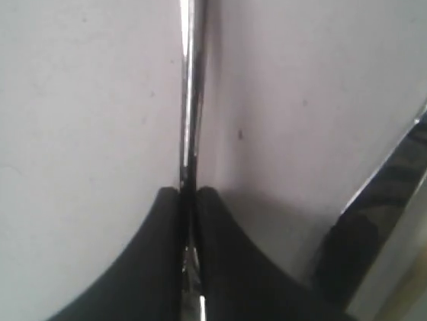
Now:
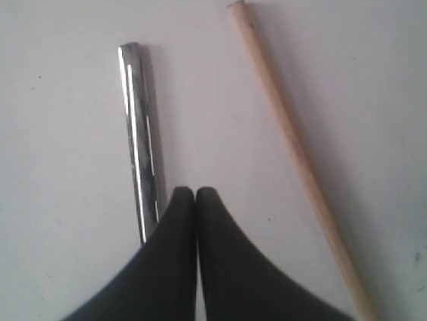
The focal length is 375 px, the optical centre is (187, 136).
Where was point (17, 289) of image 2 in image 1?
[145, 58]
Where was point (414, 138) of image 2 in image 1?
out of view
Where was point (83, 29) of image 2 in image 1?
out of view
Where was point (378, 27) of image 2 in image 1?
out of view
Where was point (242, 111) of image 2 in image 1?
out of view
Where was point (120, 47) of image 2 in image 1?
out of view
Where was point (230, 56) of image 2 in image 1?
out of view
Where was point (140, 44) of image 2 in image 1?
out of view
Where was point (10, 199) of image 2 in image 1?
out of view
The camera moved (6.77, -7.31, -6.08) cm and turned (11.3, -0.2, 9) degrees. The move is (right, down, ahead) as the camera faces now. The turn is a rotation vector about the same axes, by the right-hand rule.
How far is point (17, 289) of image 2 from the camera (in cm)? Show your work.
Match in image 1: (145, 58)
Lens distortion: small
Corrected for the turn = (145, 58) rotated by (-11.3, 0.2, -9) degrees = (141, 140)
Parallax in y = 140 − 289 = -149 px
Pixels from centre = 140 − 136 = 4 px
Depth = (focal length × move down − pixels from centre × move ahead) / parallax = (375 × (-7.31) − 4 × (-6.08)) / (-149) = (-2741.25 − (-24.32)) / (-149) = -2716.93 / (-149) = 18.2 cm
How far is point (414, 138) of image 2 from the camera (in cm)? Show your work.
Match in image 1: out of view, so can't triangulate
Depth ≈ 16.1 cm
